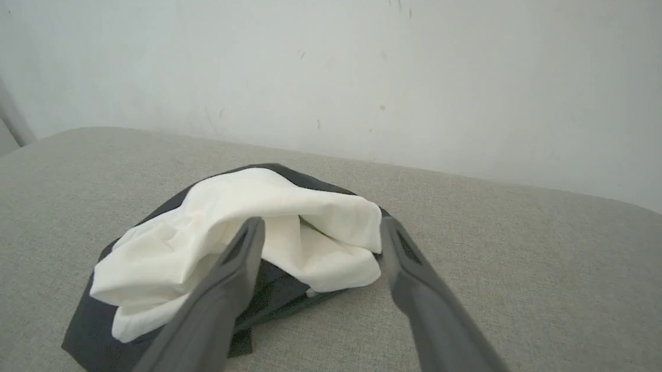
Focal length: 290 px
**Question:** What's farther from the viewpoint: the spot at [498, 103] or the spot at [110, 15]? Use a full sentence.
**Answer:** In terms of distance to the camera, between the spot at [498, 103] and the spot at [110, 15] the larger belongs to the spot at [110, 15].

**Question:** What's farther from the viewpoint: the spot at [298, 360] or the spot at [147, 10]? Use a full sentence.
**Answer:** In terms of distance to the camera, between the spot at [298, 360] and the spot at [147, 10] the larger belongs to the spot at [147, 10].

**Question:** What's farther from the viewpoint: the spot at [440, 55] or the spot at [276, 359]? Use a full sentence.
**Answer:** In terms of distance to the camera, between the spot at [440, 55] and the spot at [276, 359] the larger belongs to the spot at [440, 55].

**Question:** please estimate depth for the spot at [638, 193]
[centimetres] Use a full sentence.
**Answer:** The camera sees the spot at [638, 193] at a depth of 48.3 centimeters.

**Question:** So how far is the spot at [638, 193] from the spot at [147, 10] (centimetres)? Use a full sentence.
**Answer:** A string stretched from the spot at [638, 193] to the spot at [147, 10] would measure 94.8 centimeters.

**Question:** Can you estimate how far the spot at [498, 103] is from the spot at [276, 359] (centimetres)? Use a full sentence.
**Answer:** The vector from the spot at [276, 359] to the spot at [498, 103] has a length of 48.1 centimeters.

